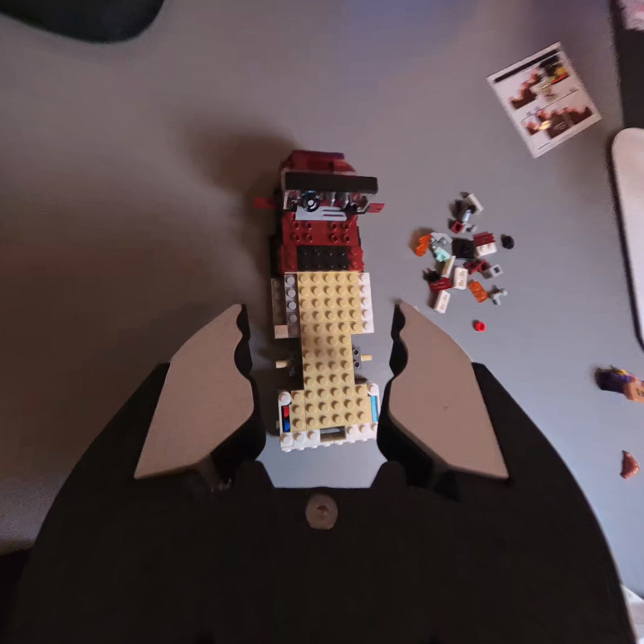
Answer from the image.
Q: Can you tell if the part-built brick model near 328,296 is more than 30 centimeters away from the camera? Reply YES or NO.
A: NO
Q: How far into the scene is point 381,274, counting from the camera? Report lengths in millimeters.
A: 203 millimeters, roughly.
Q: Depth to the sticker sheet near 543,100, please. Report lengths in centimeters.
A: The sticker sheet near 543,100 sits about 25.1 centimeters away.
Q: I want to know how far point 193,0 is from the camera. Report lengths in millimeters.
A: 195 millimeters.
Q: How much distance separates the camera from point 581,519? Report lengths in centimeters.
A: Its depth is about 5.2 centimeters.
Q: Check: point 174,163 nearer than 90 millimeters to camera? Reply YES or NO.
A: NO
